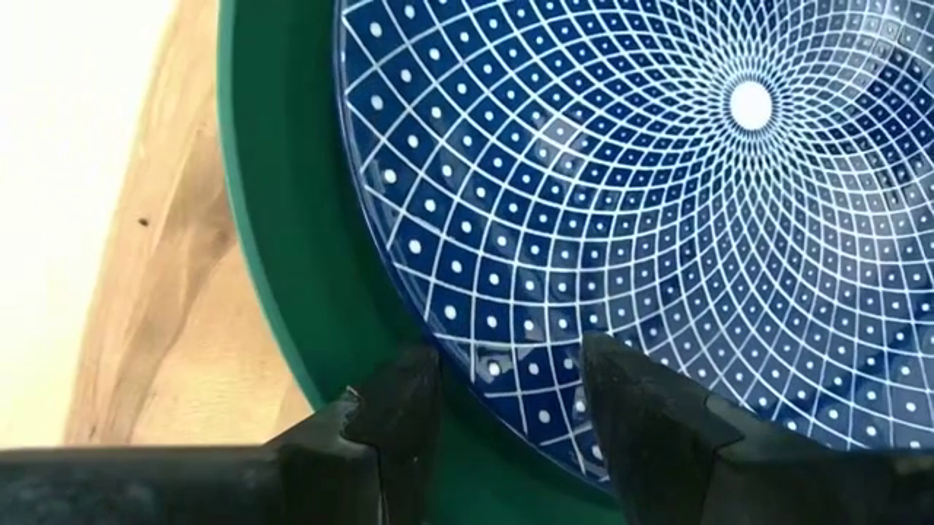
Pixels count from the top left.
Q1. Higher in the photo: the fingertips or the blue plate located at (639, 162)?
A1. the blue plate located at (639, 162)

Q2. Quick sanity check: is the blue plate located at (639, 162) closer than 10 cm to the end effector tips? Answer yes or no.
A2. yes

